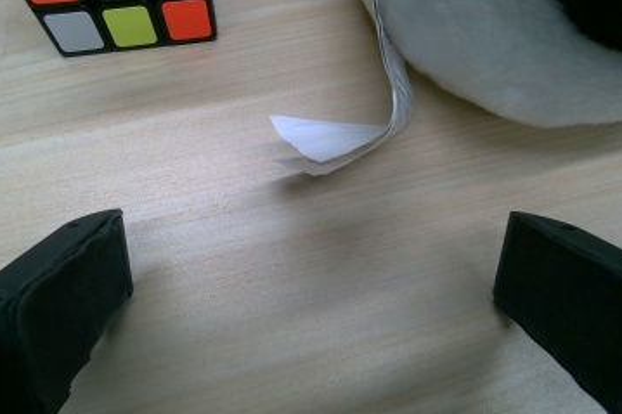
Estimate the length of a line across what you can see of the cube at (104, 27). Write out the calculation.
True span ≈ 5.5 cm
Endpoints: (42, 27), (213, 27)
Apparent span = 213 - 42 = 171 px
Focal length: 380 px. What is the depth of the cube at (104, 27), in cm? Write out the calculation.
Depth = focal length * true span / apparent span = 380 * 5.5 / 171 = 12.2 cm
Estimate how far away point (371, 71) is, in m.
0.130
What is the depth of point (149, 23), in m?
0.125
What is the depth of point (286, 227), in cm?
10.5
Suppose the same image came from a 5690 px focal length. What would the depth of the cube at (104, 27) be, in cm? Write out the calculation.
Depth = focal length * true span / apparent span = 5690 * 5.5 / 171 = 183.0 cm
